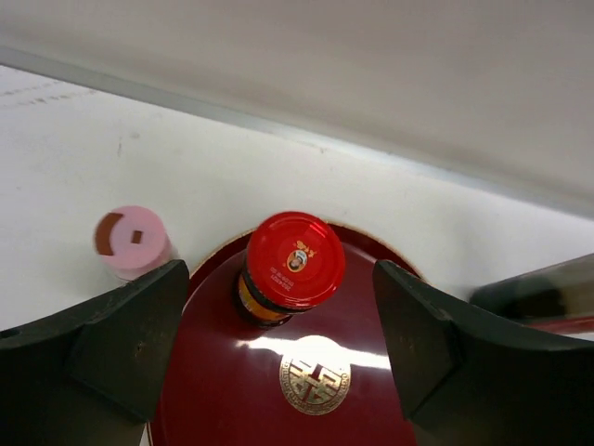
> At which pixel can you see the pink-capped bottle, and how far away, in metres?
(x=133, y=240), 0.246 metres
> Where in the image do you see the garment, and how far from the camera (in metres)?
I can't find the garment in this picture.
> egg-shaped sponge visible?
No
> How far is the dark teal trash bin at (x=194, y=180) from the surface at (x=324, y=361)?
I don't see the dark teal trash bin anywhere in the frame.
